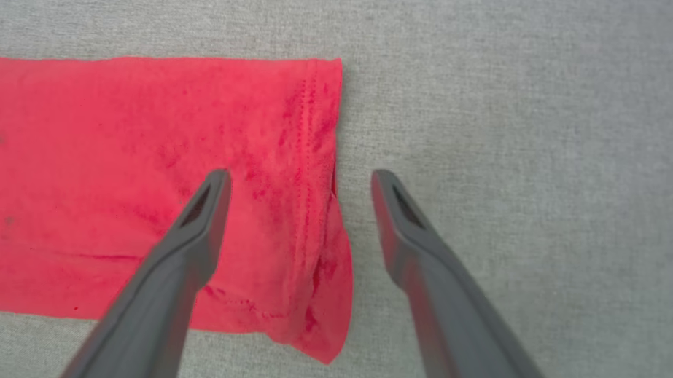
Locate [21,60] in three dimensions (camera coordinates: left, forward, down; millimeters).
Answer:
(161, 158, -65)

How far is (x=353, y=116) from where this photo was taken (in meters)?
0.175

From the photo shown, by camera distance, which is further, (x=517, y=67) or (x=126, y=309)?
(x=517, y=67)

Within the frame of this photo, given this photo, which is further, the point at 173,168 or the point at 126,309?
the point at 173,168

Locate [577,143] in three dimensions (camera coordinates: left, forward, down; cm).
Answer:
(-11.4, 17.8, -2.2)

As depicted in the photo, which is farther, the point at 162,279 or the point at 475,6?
the point at 475,6

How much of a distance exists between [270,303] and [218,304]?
0.025 metres

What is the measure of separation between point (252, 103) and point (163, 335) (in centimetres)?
11.3

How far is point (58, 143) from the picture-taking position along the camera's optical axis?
0.152 meters

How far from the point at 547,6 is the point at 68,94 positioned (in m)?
0.240

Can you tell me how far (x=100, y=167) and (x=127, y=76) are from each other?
0.044 m

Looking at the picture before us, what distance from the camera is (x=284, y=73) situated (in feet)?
0.513

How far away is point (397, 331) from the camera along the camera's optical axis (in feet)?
0.571

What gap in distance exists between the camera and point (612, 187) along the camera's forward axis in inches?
7.00

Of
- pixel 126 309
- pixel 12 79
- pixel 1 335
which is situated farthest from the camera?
pixel 1 335

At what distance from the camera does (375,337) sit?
17.4 cm

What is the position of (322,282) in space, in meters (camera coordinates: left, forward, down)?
(0.007, 0.162, 0.041)

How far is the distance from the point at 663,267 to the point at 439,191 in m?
0.108

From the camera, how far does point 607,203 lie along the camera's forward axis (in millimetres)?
177

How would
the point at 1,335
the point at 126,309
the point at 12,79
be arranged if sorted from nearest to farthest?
1. the point at 126,309
2. the point at 12,79
3. the point at 1,335

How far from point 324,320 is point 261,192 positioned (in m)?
0.063

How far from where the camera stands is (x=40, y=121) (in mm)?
151

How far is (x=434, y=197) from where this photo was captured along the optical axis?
0.174 metres
